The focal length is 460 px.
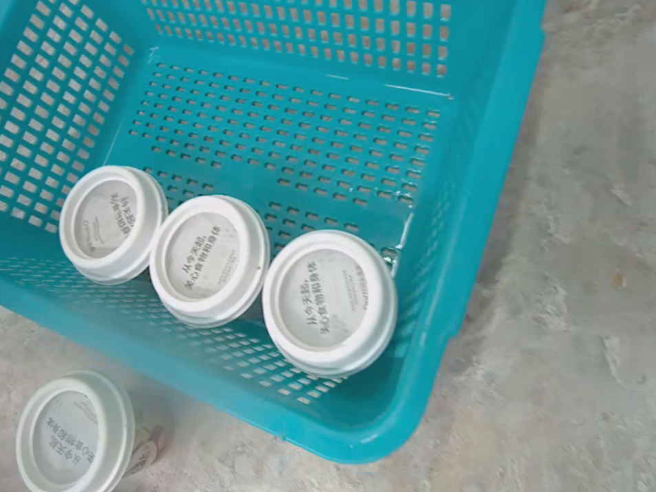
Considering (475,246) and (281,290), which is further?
(281,290)

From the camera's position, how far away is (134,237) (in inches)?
10.79

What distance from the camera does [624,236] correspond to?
0.287 metres

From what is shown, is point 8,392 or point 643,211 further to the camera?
point 8,392

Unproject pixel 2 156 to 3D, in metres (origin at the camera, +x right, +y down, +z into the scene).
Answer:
(-0.244, -0.062, 0.339)

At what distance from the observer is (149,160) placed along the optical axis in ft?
1.272

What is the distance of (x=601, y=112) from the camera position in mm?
311

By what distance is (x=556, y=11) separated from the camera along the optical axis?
33.9 centimetres

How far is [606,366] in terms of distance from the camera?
27.0 centimetres

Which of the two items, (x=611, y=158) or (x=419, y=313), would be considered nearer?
(x=419, y=313)

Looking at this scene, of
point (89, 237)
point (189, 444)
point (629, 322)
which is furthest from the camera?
point (189, 444)

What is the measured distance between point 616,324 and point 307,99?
25.5cm

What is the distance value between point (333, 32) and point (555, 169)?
0.175 m

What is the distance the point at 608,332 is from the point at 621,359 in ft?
0.051

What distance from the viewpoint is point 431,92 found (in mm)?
340

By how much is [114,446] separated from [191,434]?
7.5cm

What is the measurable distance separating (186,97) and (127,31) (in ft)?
0.236

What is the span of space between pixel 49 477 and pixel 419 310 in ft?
0.757

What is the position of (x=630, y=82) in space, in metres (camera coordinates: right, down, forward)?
(0.196, -0.098, 0.312)

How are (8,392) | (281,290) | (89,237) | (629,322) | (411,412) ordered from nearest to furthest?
(411,412) → (281,290) → (629,322) → (89,237) → (8,392)

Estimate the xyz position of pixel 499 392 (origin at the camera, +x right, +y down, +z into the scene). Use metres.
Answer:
(0.103, 0.083, 0.280)

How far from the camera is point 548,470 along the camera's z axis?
262mm

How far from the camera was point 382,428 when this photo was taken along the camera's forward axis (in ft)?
0.624
